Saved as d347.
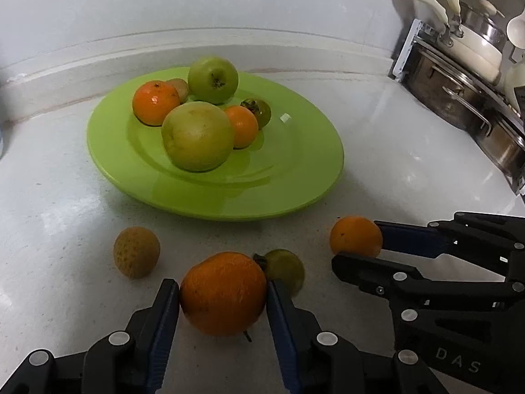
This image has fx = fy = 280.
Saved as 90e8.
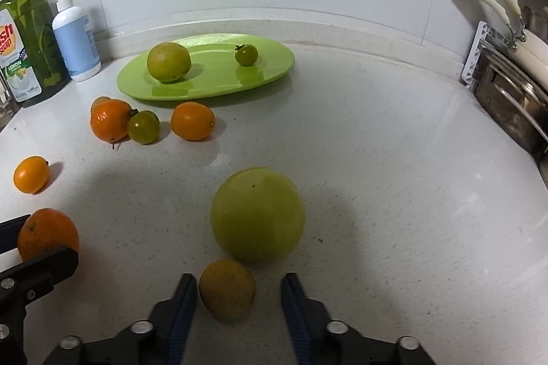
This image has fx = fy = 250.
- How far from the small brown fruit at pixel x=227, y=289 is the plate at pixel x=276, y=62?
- 26.9 cm
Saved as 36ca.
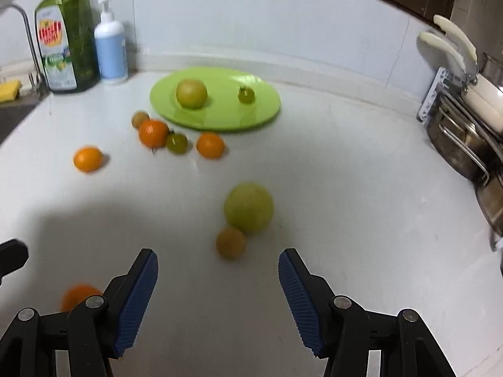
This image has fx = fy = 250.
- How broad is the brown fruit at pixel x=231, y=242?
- 2.8 cm
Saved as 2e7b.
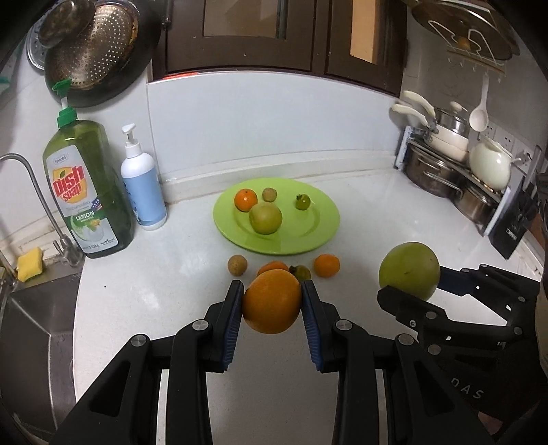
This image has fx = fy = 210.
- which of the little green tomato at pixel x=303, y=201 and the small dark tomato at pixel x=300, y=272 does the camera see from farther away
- The little green tomato
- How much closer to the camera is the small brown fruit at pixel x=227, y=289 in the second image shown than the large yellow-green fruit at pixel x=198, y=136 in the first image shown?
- 6.5 cm
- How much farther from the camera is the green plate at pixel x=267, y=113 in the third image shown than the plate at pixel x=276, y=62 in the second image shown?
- 11.9 cm
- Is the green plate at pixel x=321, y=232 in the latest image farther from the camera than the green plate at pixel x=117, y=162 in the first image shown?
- Yes
